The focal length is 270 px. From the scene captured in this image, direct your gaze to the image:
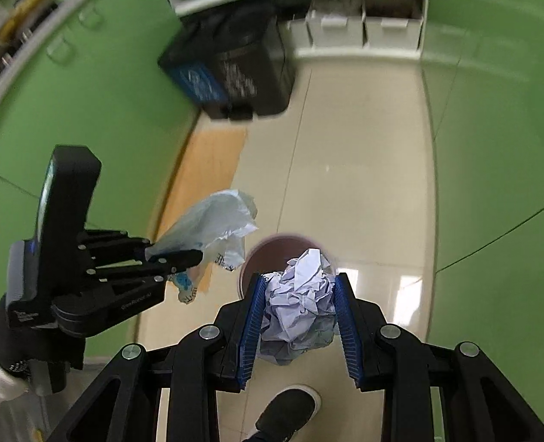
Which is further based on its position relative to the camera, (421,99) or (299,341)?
(421,99)

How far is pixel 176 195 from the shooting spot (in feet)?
3.248

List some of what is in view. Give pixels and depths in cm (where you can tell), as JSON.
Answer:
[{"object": "dark shoe", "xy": [289, 412]}, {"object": "small bin", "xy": [263, 257], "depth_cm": 59.1}]

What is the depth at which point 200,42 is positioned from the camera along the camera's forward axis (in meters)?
0.699

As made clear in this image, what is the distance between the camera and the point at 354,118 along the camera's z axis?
83.8 cm

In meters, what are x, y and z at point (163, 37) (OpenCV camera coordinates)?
(-0.421, -0.665, 0.736)

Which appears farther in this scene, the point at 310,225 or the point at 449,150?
the point at 310,225

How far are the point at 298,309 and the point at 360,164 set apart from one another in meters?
0.741

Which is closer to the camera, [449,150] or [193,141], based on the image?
[449,150]

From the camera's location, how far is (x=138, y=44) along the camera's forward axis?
64.8 cm

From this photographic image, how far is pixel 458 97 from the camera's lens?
1.451 ft

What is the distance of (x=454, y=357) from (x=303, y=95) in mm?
1041

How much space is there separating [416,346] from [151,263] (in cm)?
19.1

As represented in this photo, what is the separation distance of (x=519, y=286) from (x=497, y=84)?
294mm

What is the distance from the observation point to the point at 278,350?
4.92 inches

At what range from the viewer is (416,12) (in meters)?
0.664

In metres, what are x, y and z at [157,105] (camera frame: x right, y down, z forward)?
(-0.417, -0.405, 0.814)

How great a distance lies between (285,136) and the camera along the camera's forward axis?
2.975 feet
